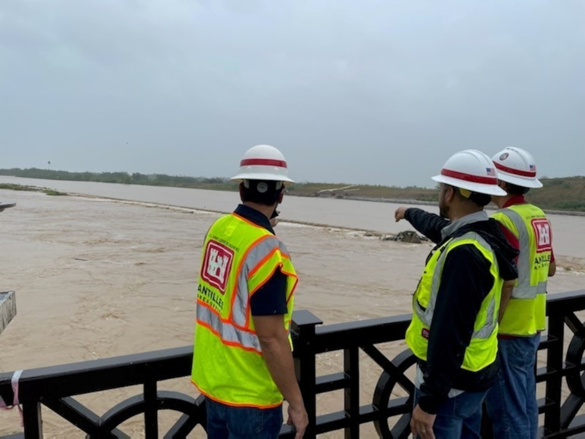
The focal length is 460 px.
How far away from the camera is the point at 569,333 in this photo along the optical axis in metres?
10.2

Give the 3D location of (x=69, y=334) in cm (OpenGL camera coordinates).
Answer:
(-409, -211, -847)

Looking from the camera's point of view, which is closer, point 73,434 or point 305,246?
point 73,434

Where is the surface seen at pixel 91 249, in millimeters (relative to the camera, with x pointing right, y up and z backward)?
(-7925, -1196, -18156)

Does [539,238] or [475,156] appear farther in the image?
[539,238]

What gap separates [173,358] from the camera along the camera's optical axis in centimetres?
190

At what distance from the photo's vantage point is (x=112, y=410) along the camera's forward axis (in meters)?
1.83

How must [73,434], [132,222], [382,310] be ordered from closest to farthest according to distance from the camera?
[73,434] → [382,310] → [132,222]

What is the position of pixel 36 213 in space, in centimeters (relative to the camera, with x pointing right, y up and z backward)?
(-1819, 44, -3281)

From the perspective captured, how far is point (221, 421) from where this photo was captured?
6.14 feet

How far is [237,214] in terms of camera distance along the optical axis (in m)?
1.88

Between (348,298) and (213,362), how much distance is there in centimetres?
1127

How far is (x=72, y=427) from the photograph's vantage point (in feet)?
17.6

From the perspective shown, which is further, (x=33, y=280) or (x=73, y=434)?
(x=33, y=280)

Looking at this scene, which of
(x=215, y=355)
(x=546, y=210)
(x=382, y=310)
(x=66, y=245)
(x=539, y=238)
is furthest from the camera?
(x=546, y=210)

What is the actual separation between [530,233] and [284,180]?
1.77 metres

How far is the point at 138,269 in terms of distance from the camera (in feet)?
48.8

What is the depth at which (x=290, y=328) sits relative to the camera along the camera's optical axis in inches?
84.4

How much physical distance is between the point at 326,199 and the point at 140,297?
61.7m

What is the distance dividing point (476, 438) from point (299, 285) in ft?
39.3

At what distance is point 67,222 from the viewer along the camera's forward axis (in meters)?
27.4

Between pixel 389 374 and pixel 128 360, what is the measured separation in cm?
129

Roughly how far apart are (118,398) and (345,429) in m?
4.61
